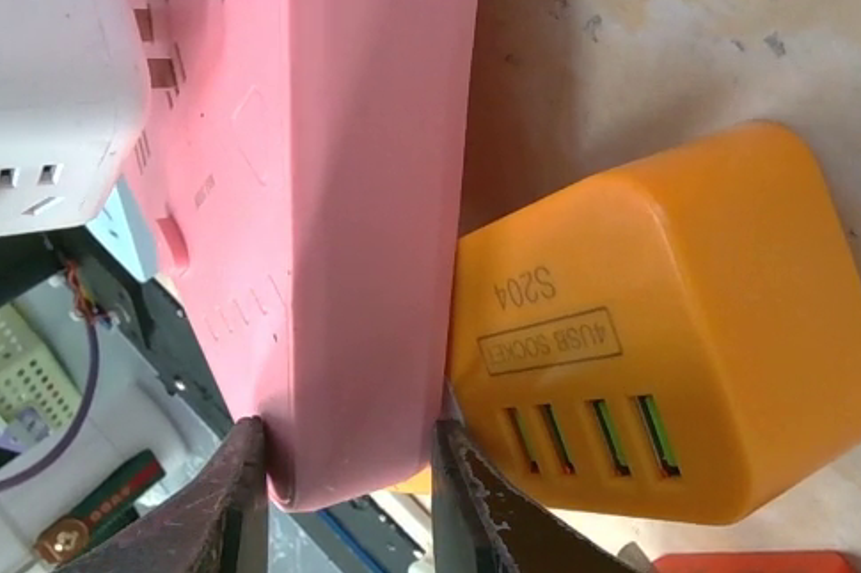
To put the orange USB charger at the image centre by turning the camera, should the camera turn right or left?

Right.

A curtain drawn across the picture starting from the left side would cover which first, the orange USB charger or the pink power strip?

The pink power strip.

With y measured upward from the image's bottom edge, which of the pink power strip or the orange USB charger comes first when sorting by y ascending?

The orange USB charger.

